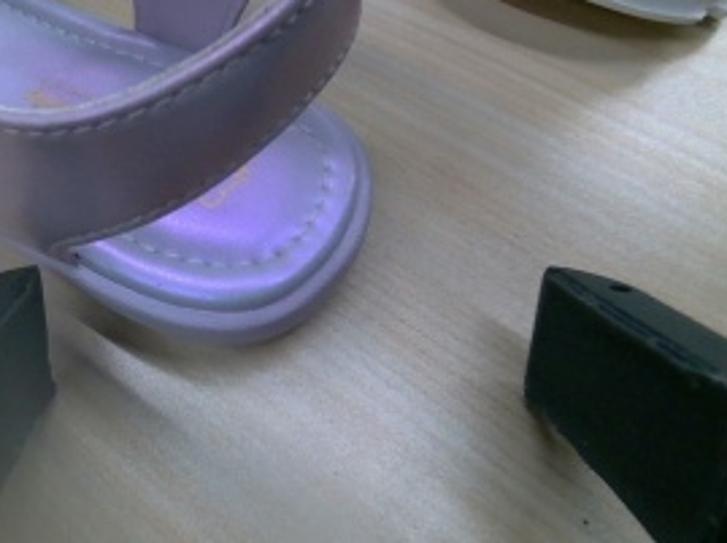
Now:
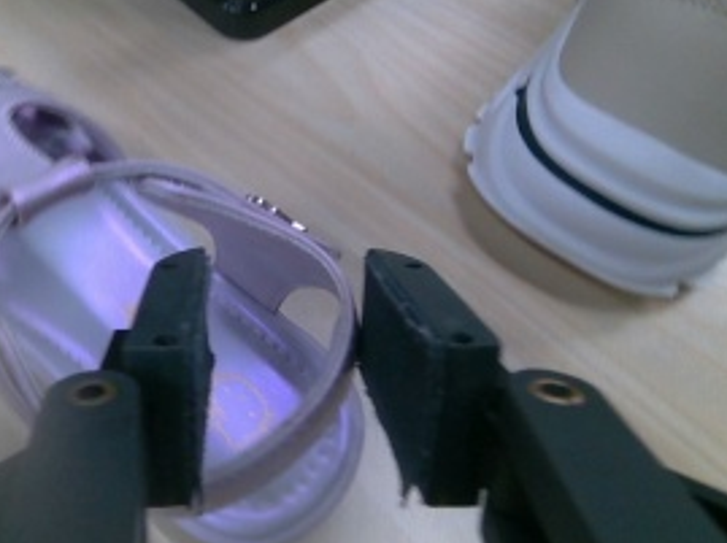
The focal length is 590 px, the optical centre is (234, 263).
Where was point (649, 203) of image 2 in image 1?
out of view
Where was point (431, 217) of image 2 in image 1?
out of view
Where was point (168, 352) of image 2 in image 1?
on the gripper
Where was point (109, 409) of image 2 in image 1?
on the gripper
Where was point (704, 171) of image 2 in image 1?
out of view
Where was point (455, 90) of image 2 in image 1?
out of view
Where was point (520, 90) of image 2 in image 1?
out of view
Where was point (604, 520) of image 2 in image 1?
on the gripper
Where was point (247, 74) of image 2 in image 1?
out of view
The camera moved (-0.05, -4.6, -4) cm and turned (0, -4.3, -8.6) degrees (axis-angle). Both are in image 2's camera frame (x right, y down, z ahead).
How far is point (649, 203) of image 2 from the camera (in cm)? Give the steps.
Match in image 1: out of view, so can't triangulate
Estimated depth ~ 14.5 cm
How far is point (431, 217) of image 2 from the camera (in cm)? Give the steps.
Match in image 1: out of view, so can't triangulate
Estimated depth ~ 18.5 cm
